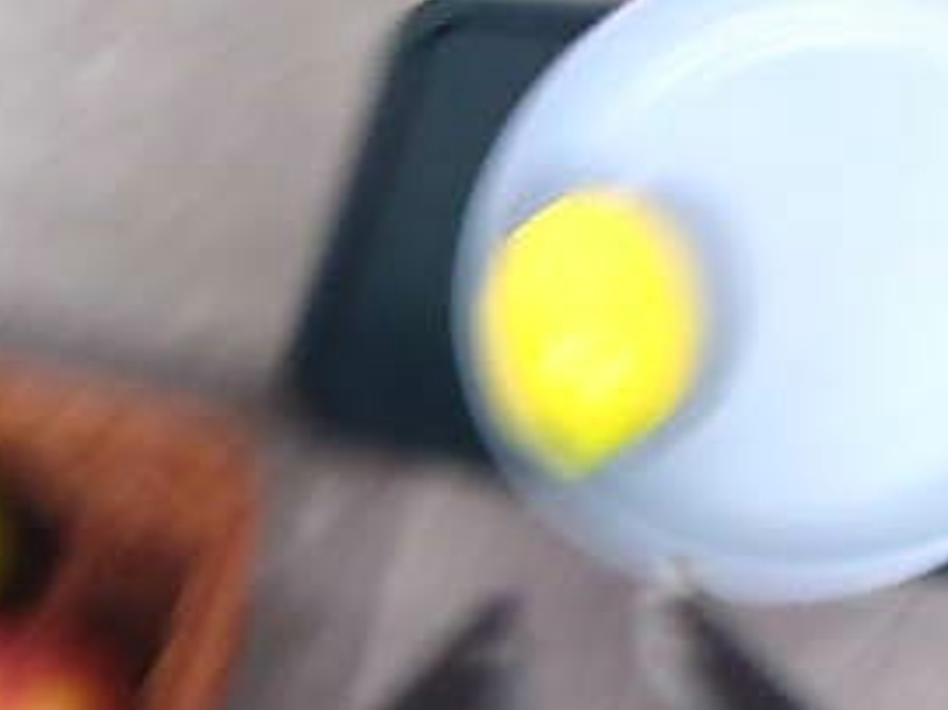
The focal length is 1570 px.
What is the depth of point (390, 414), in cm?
48.3
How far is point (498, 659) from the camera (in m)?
0.114
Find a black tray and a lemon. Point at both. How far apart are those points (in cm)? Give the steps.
Black tray: pixel (372, 351), depth ~ 49.3 cm
Lemon: pixel (589, 295), depth ~ 41.3 cm
Gap in the image plane ~ 7.0 cm
Depth gap = 49.3 - 41.3 = 8.0 cm
Total distance = sqrt(gap in the image plane**2 + depth gap**2) = sqrt(7.0**2 + 8.0**2) = 10.6 cm
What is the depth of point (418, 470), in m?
0.480
